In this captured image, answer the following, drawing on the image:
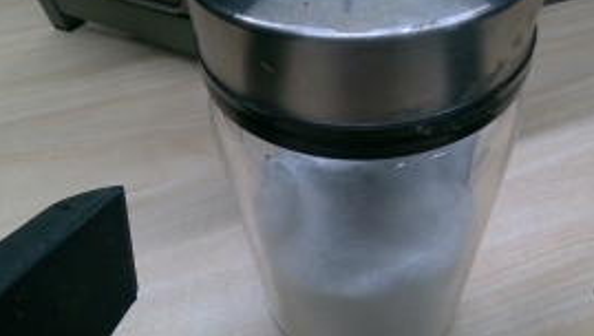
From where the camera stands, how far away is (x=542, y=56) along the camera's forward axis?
0.223m

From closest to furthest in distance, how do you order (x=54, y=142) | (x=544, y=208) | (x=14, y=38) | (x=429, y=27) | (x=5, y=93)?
(x=429, y=27)
(x=544, y=208)
(x=54, y=142)
(x=5, y=93)
(x=14, y=38)

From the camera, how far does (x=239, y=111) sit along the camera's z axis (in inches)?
3.18

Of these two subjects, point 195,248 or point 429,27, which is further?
point 195,248

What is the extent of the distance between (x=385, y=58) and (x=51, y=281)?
57 millimetres

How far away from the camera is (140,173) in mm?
197

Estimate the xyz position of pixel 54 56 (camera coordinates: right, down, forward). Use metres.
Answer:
(-0.128, -0.059, 0.259)

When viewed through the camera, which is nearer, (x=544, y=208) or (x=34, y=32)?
(x=544, y=208)

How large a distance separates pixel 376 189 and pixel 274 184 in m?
0.019

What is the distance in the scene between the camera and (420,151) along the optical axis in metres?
0.077

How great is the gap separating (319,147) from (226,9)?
25mm

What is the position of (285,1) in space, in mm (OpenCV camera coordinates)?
(-1, -24, 70)

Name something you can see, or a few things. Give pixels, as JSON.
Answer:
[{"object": "glass jar", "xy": [363, 155]}]

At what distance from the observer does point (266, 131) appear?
3.14 inches

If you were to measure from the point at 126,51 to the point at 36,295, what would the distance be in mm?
212

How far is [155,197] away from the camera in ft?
0.614

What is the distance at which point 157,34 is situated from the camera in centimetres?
24.0

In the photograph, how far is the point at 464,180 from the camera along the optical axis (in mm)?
87
